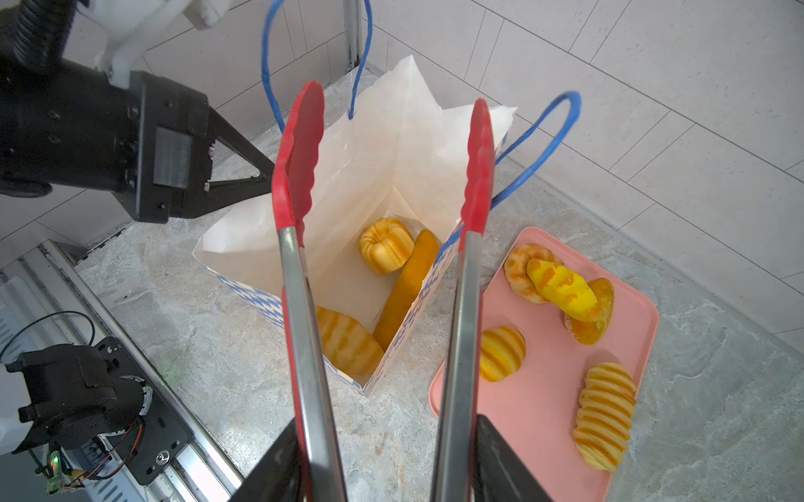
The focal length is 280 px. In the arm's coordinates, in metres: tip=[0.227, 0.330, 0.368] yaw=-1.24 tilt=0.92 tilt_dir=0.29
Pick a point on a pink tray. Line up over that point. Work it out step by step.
Pink tray: pixel (529, 405)
Where the gripper would land: (373, 423)
Error right in the picture ≈ 0.237 m
Error up in the picture ≈ 0.020 m
Picture right, in the arm's axes = (cos(yaw), sin(yaw)) = (cos(-1.24), sin(-1.24)) = (0.325, -0.946)
Picture up, in the arm's axes = (-sin(yaw), cos(yaw)) = (0.946, 0.325)
Move = error right · picture right + error up · picture up = 0.237 · (0.325, -0.946) + 0.020 · (0.946, 0.325) = (0.096, -0.218) m
Target = tip + move = (0.227, 0.330) + (0.096, -0.218) = (0.323, 0.112) m
Length of the move = √(0.096² + (-0.218)²) = 0.238 m
Lined up before moving (within 0.02 m)? 0.238 ≥ 0.02, so no
